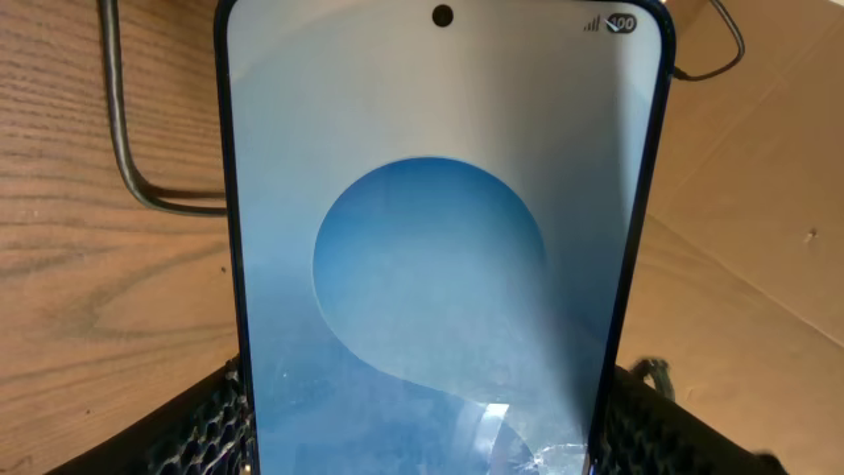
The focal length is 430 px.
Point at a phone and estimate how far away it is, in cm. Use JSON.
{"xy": [441, 126], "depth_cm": 7.3}
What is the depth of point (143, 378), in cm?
25.2
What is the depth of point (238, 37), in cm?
6.9
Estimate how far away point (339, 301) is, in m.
0.082
